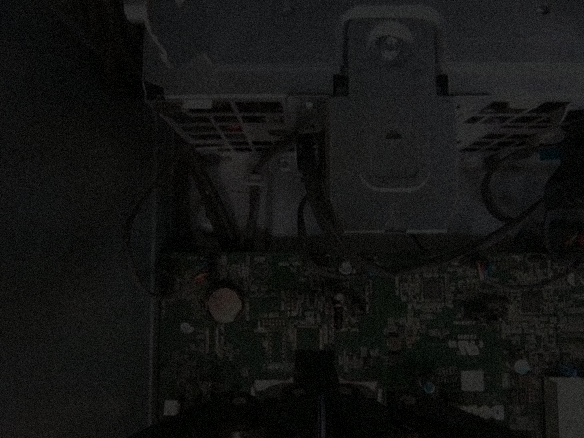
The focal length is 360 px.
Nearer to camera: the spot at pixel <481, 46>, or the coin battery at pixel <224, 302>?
the spot at pixel <481, 46>
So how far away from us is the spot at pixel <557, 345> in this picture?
21.1 cm
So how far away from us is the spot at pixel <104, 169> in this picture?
16.2 cm
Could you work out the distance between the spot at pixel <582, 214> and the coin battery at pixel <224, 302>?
23.1 cm
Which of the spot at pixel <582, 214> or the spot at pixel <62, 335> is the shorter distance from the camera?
the spot at pixel <62, 335>
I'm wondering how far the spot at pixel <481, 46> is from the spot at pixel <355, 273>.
12.9 cm
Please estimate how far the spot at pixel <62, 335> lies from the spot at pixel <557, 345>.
25.6 cm
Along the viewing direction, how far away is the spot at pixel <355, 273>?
21.5 cm
